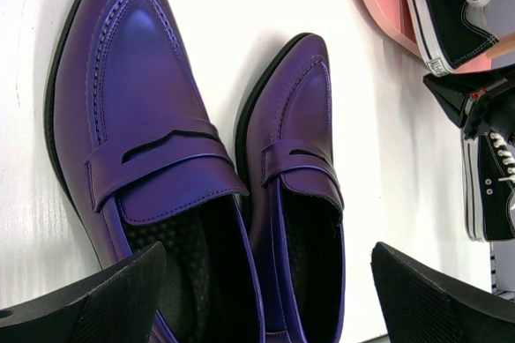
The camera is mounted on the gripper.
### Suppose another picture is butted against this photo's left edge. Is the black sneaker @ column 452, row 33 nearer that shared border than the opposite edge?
No.

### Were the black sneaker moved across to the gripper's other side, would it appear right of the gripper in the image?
No.

